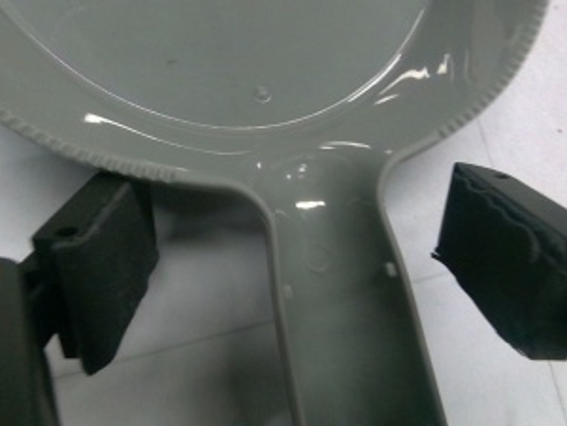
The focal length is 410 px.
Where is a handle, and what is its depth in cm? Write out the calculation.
Location: (362, 391)
Edge pixels: (278, 327), (409, 294)
Size in pixels = √((409 - 278)² + (327 - 294)²) = 135 px
True size ≈ 2.9 cm
Distance = focal length × true size / size in pixels = 410 × 2.9 / 135 = 8.8 cm
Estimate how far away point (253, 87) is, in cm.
11.4
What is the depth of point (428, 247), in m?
0.123
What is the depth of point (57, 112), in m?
0.090
